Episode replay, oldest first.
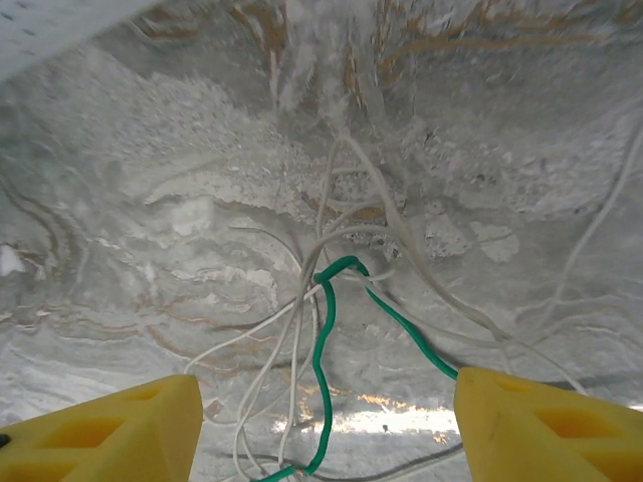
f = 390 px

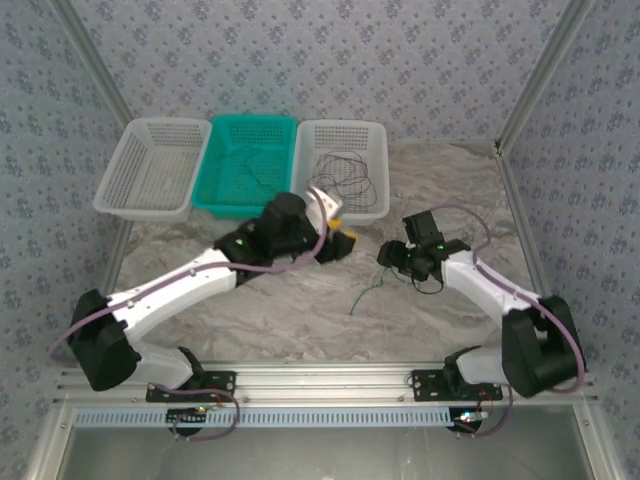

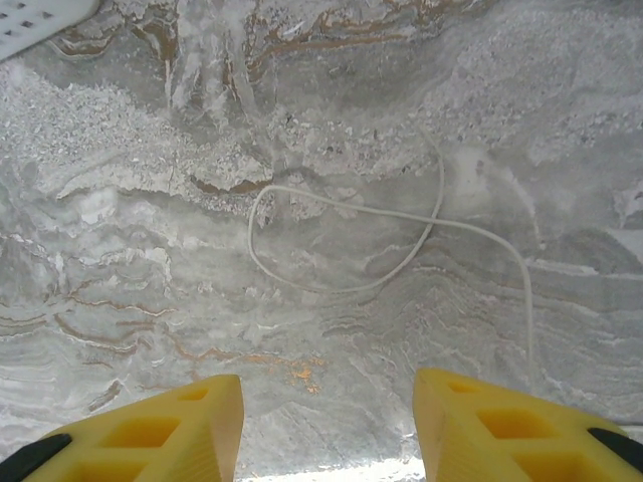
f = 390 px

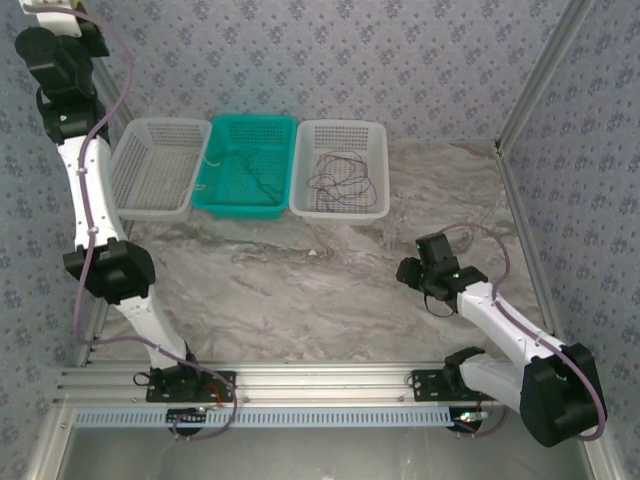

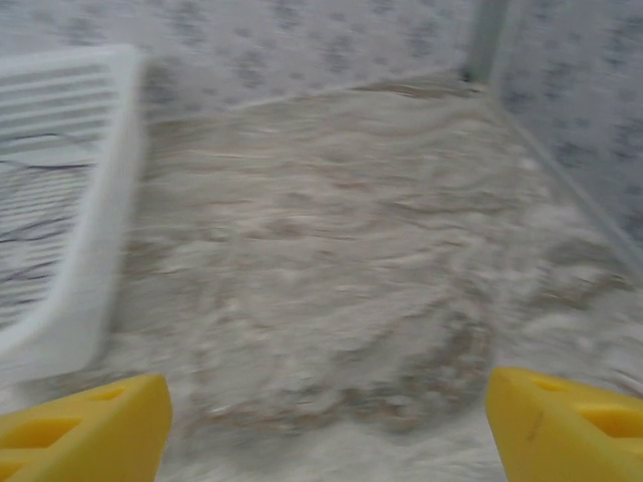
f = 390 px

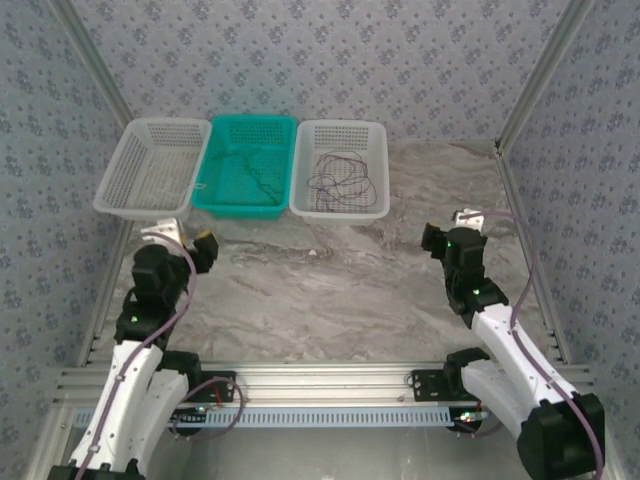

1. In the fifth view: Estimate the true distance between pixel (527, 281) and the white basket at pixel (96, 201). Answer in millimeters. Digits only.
317
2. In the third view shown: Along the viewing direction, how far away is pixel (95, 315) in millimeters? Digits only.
189
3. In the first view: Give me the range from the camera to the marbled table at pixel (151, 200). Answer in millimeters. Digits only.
181
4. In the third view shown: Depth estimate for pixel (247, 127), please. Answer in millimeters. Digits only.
167
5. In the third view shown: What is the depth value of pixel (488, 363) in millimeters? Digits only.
136
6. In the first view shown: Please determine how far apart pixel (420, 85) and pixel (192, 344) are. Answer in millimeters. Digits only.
146
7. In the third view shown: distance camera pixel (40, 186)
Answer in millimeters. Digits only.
202
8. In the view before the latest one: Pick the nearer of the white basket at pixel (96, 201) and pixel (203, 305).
white basket at pixel (96, 201)
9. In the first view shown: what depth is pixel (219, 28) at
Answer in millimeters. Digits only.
159
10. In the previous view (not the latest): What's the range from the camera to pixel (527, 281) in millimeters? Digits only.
307
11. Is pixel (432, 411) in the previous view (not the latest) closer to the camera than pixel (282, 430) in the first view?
no
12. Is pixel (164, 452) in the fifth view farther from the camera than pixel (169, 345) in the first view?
yes
